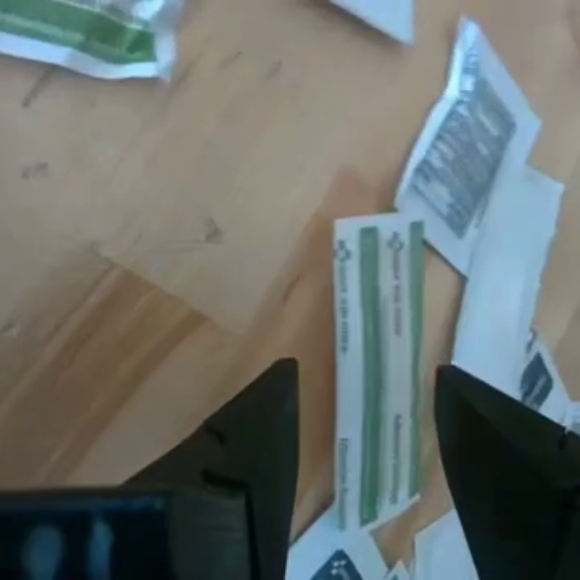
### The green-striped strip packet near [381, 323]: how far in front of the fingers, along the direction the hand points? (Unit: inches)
1.4in

